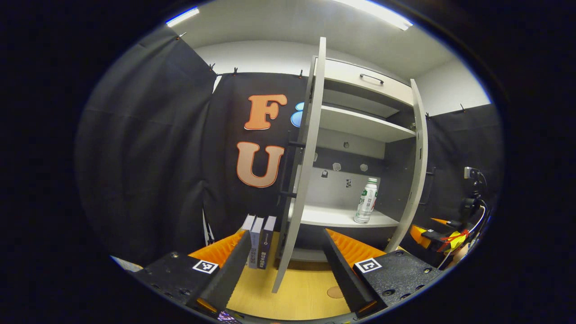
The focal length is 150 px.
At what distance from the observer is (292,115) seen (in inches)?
35.44

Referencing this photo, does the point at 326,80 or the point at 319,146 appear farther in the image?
the point at 319,146

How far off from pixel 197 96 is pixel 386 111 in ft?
3.888

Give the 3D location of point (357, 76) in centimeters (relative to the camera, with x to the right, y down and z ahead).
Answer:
(30.0, -43.4, 45.5)

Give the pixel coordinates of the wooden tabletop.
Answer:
(306,292)

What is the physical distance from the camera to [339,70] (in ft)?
1.516

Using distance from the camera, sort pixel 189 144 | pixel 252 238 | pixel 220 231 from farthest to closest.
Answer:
pixel 220 231 → pixel 189 144 → pixel 252 238

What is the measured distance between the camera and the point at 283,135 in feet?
2.925

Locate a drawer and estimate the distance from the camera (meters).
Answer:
[371, 78], 0.447 meters

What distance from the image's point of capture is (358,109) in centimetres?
69.0

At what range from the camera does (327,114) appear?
1.700ft

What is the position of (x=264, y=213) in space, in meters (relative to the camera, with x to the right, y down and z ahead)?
(-0.151, 0.373, 0.902)

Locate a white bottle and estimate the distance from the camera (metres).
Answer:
[368,200], 0.453 metres

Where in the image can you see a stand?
[470, 173]

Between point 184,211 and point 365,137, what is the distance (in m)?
1.191

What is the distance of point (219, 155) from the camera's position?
908mm

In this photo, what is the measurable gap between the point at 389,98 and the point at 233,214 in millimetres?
1219

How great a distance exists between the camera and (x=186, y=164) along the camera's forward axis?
0.723 metres

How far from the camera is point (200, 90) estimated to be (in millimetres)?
753

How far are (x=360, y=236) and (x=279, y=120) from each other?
95.0 cm
